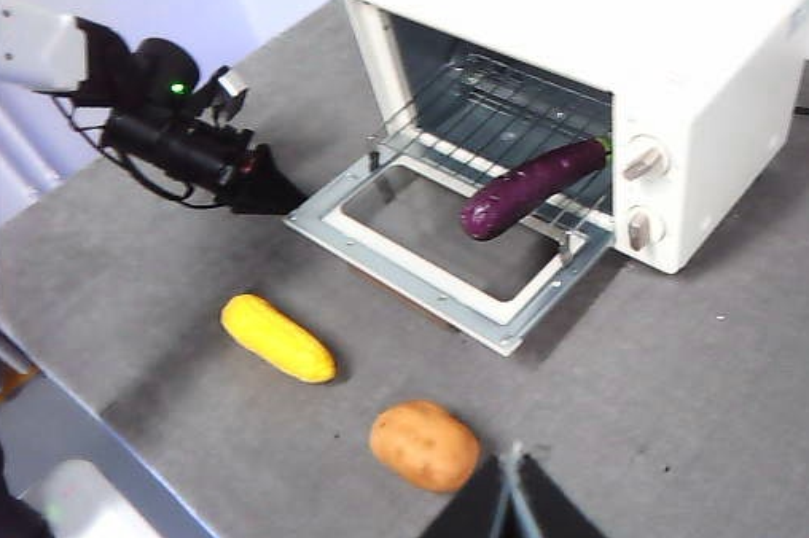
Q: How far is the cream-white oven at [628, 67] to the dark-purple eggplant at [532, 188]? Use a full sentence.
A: The estimated distance from the dark-purple eggplant to the cream-white oven is 123mm.
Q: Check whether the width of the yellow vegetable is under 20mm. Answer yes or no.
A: No
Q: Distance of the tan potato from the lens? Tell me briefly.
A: The tan potato sits 543mm from the camera.
